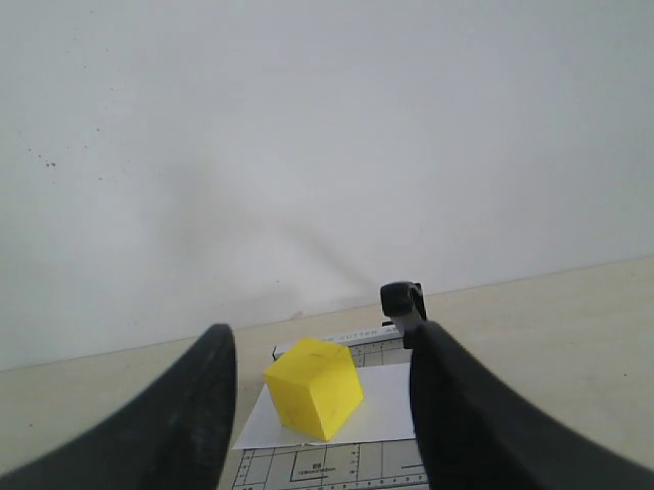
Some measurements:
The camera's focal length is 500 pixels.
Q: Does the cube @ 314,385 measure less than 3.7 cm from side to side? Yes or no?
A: No.
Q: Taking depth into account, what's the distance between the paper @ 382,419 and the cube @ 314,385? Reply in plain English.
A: Approximately 7.6 cm.
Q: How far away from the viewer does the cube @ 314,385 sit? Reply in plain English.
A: About 44.4 cm.
